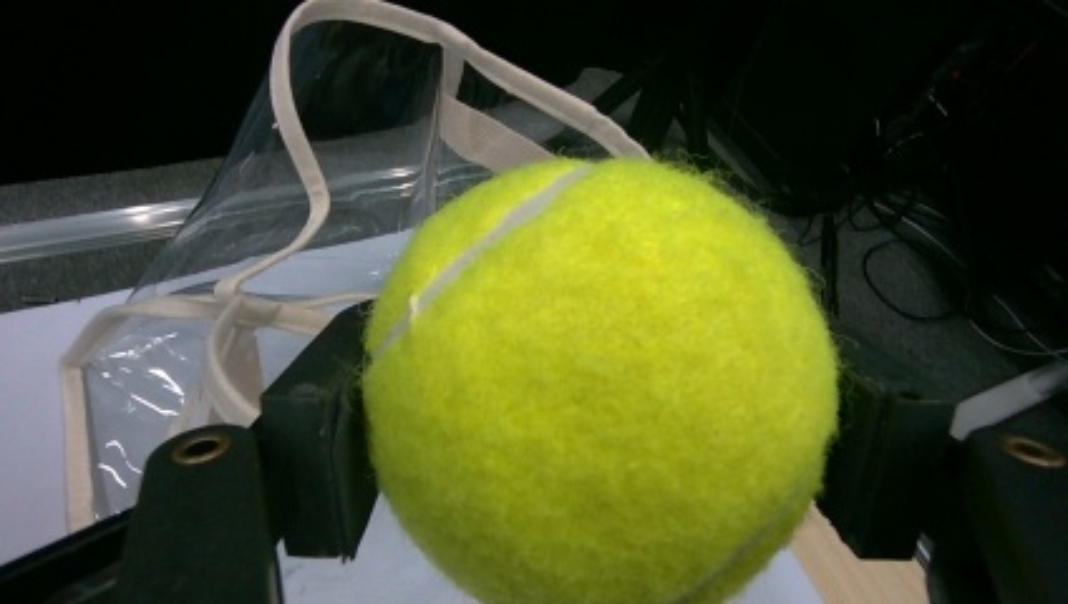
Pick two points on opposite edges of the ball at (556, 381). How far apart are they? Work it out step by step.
True size ≈ 6.1 cm
Edge pixels: (363, 381), (837, 381)
Size in the image = 837 - 363 = 474 px
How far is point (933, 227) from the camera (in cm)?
156.2
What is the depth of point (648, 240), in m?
0.064
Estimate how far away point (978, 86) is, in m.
1.384
